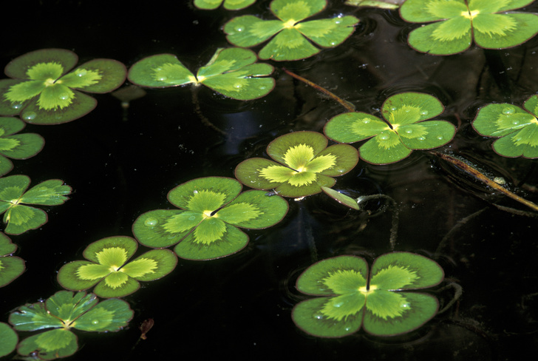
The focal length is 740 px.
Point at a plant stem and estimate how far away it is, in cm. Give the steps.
Position in the image: (322, 90)
Edge pixels: (282, 68), (354, 109)
Apparent span = √((354 - 282)² + (109 - 68)²) = 83 px
Real span ≈ 3.5 cm
Depth = focal length × real span / apparent span = 740 × 3.5 / 83 = 31.2 cm
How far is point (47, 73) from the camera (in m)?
0.35
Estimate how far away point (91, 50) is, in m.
0.37
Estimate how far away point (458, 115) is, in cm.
30.3
